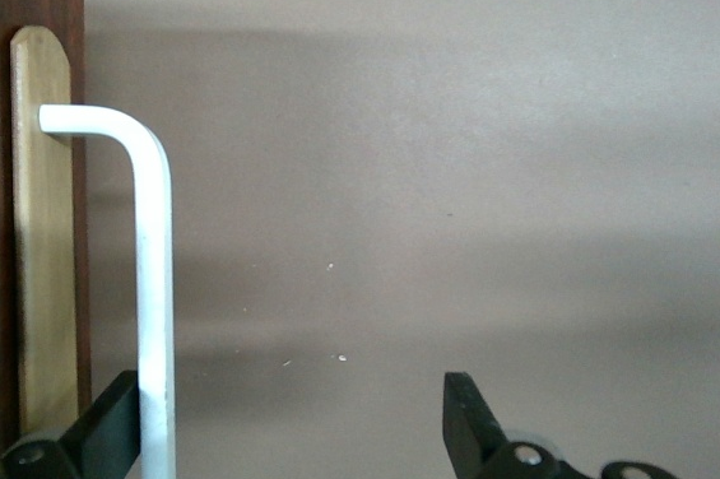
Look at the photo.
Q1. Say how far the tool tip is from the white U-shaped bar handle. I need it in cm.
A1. 11.3

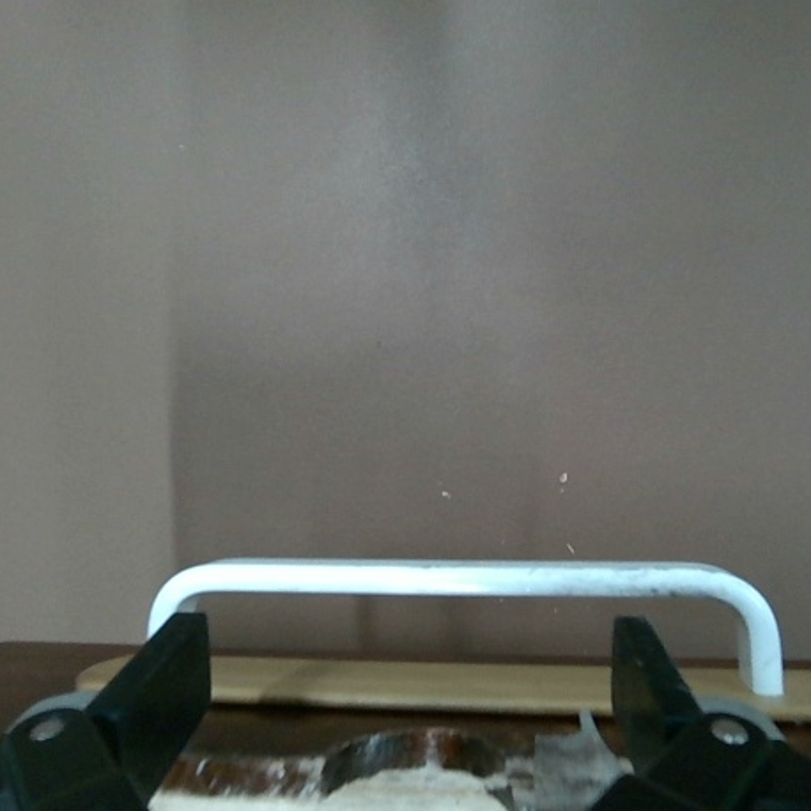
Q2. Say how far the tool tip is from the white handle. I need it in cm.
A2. 9.2

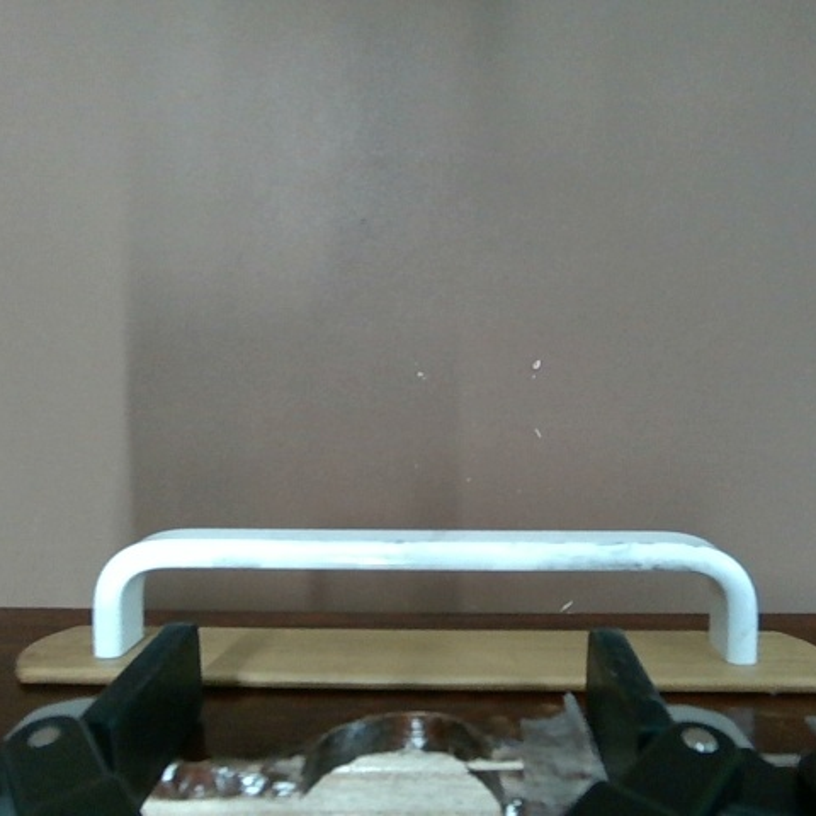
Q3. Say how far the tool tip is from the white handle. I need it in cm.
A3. 3.7

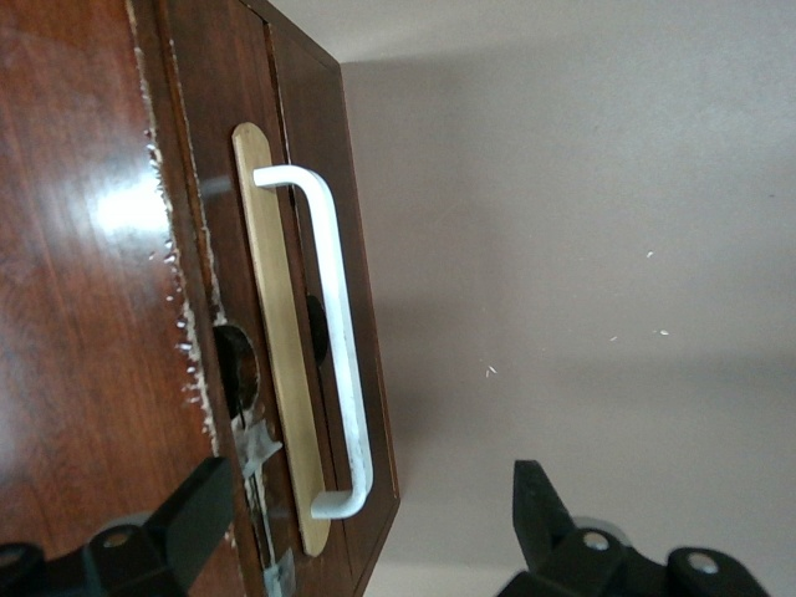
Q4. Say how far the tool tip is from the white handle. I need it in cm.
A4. 8.0

